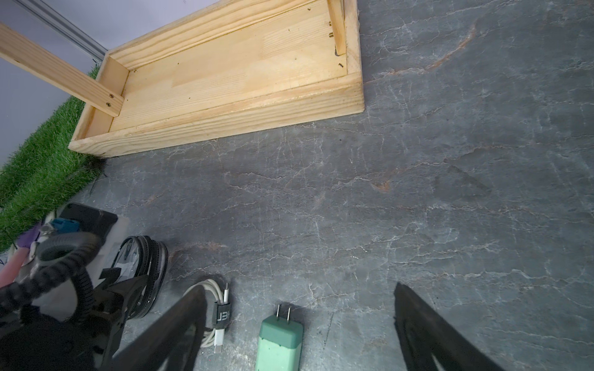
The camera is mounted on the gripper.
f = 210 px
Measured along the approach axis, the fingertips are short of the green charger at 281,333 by 2.5 inches.
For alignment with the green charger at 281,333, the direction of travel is left.
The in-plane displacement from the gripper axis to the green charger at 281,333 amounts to 0.7 inches to the left and 5.4 inches down.
